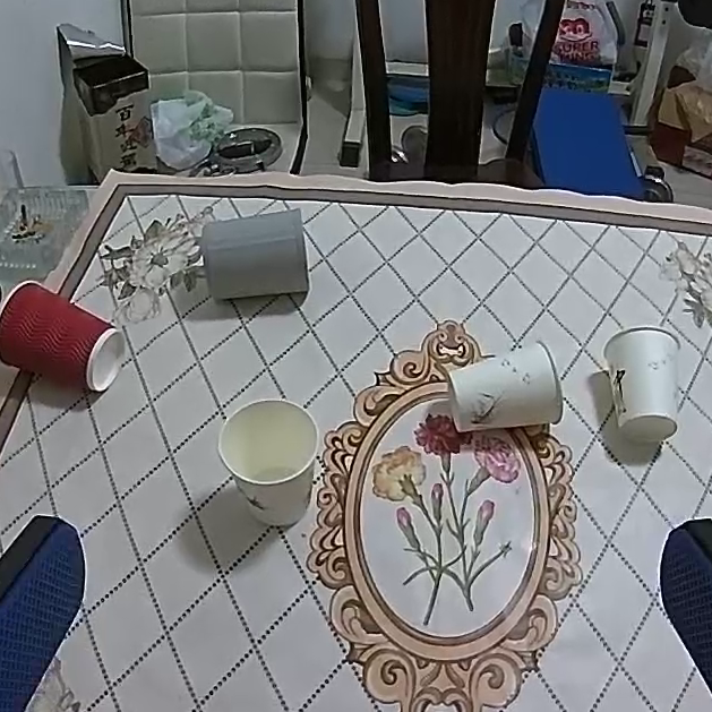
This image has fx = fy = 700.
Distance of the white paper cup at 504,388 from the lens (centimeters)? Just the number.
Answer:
58.1
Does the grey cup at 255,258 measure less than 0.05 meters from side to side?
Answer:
nope
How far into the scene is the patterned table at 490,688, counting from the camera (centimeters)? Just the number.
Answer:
45.6
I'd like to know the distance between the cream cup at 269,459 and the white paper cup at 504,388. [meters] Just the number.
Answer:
0.204
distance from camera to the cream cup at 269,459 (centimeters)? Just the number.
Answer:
52.4
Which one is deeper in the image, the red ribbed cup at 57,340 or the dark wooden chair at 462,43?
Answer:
dark wooden chair
